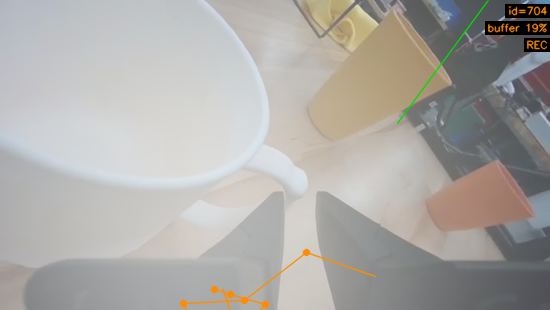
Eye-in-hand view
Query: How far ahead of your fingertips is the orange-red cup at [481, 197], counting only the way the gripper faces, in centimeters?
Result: In the pointing direction, the distance still to close between the jaws and the orange-red cup at [481, 197] is 22.2 centimetres.
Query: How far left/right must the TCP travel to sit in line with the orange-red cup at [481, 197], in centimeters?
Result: Compared with the fingertips, the orange-red cup at [481, 197] sits off to the side by 25.4 centimetres right.
